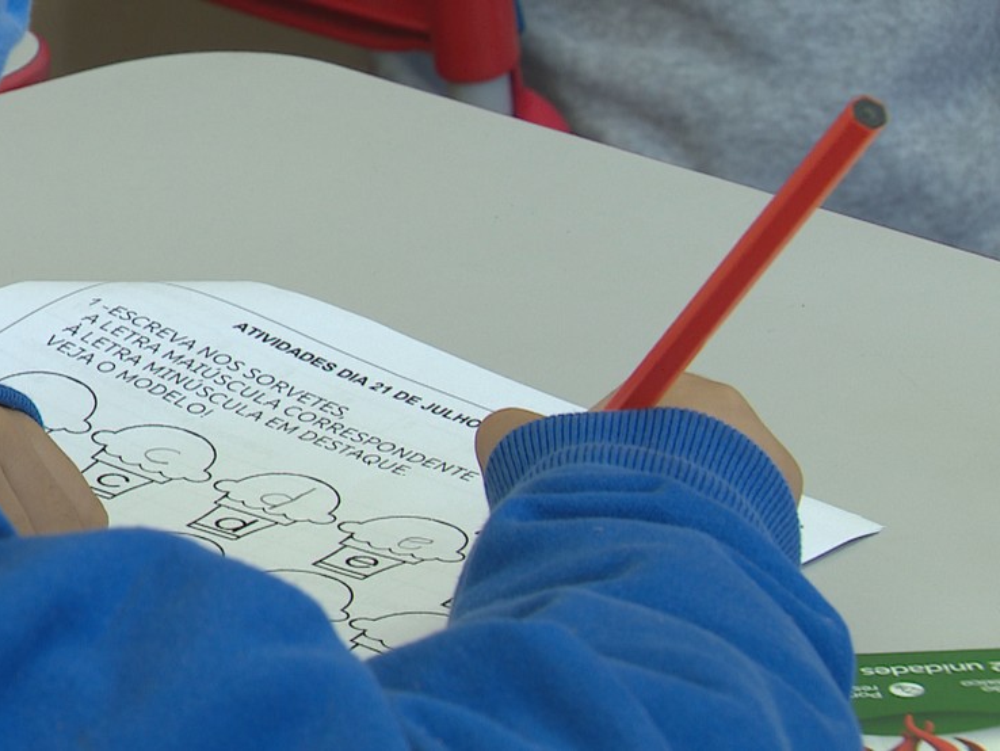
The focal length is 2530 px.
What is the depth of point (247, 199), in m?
0.77
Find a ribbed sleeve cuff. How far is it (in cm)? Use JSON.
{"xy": [656, 456], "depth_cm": 52.8}
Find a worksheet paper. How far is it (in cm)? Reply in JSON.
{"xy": [267, 431], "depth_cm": 63.9}
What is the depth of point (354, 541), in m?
0.59
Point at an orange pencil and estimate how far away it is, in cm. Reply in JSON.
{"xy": [752, 254], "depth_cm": 53.8}
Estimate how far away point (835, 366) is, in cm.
67.6
